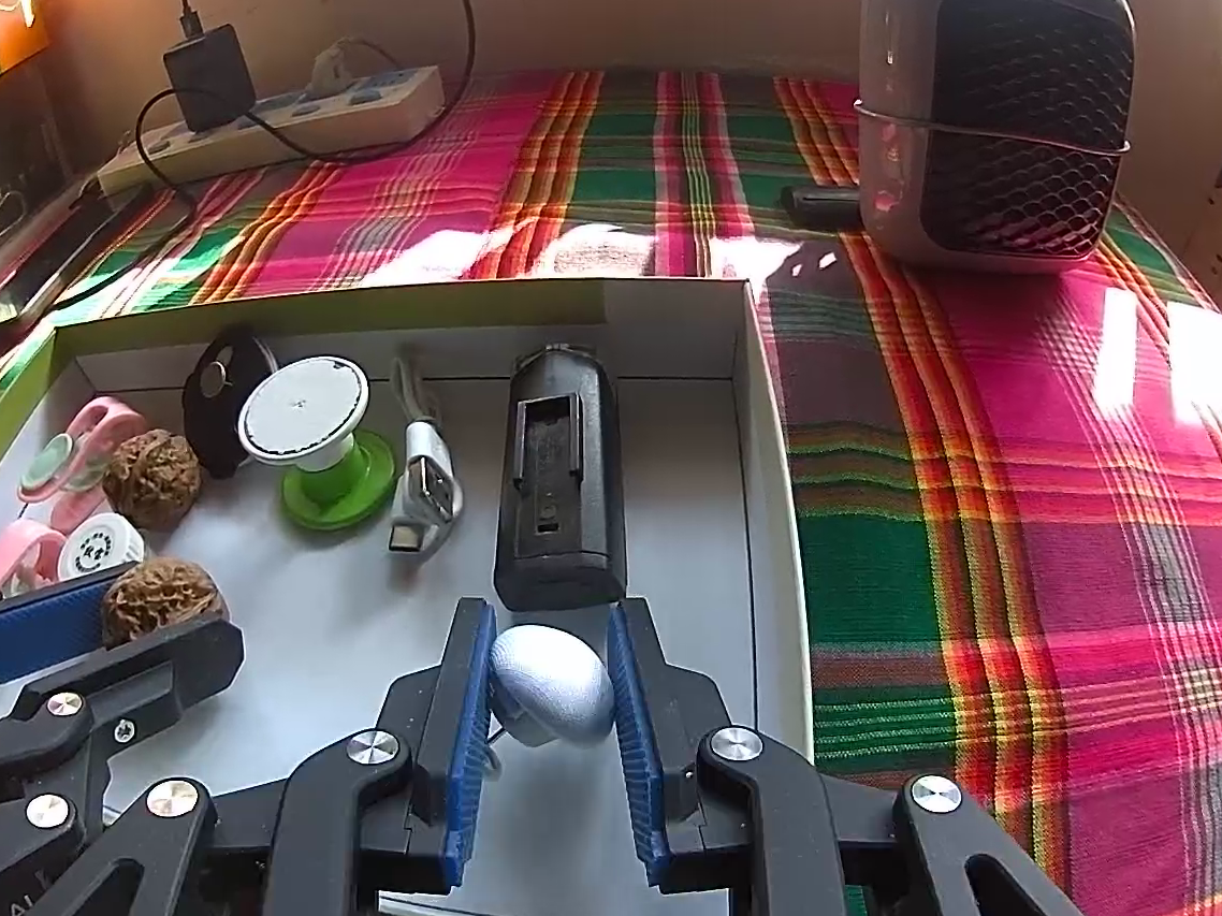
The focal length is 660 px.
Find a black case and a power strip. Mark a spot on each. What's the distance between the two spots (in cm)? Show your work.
Black case: at (563, 515), depth ≈ 13.5 cm
Power strip: at (384, 108), depth ≈ 32.4 cm
Gap in the image plane ≈ 22.4 cm
Depth gap = 32.4 - 13.5 = 18.9 cm
Total distance = √(gap in the image plane² + depth gap²) = √(22.4² + 18.9²) = 29.3 cm
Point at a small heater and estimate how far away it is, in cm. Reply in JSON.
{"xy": [992, 46], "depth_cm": 14.0}
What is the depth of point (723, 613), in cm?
13.6
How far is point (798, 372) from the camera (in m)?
0.184
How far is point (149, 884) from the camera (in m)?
0.050
